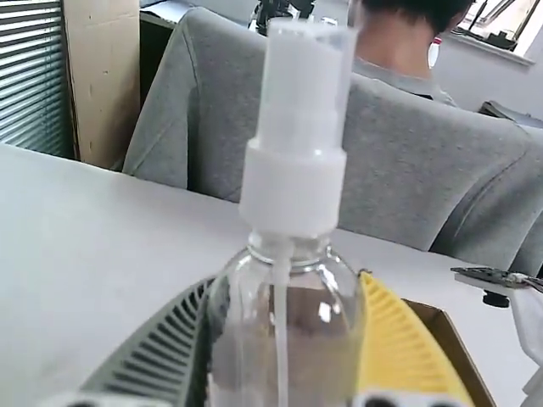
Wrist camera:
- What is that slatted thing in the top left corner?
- Window blinds
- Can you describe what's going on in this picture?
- A clear spray bottle with a white top is held up close between a dark gripper finger and a yellow one, above a white table. Behind the table is a grey fabric-covered partition or seat, with a person facing away beyond it. Slatted blinds and a piece of cardboard are visible on the left.
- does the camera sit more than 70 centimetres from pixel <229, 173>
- no
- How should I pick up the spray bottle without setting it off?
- Grip its body, not the top.
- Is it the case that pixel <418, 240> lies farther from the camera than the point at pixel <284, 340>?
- yes
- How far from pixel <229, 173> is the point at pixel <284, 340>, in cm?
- 37 centimetres
